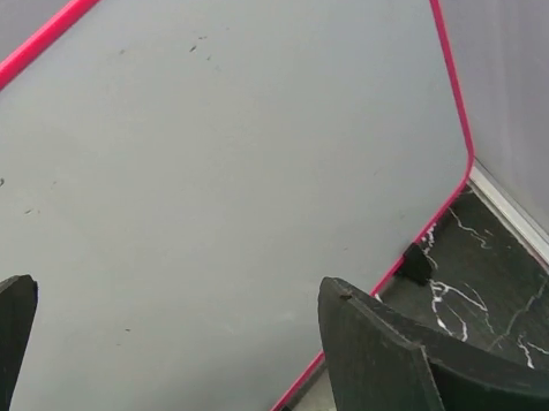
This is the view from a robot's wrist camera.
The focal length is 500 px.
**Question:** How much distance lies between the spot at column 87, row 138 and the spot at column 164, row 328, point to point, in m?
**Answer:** It's about 0.110 m.

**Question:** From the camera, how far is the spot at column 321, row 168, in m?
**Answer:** Estimated at 0.286 m.

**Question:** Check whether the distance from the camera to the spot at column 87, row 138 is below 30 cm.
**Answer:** Yes.

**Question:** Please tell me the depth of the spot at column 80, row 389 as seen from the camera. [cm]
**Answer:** Depth: 23.0 cm.

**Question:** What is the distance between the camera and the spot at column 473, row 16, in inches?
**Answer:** It's roughly 15.9 in from the lens.

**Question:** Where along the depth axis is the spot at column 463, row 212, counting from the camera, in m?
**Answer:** The spot at column 463, row 212 sits about 0.423 m away.

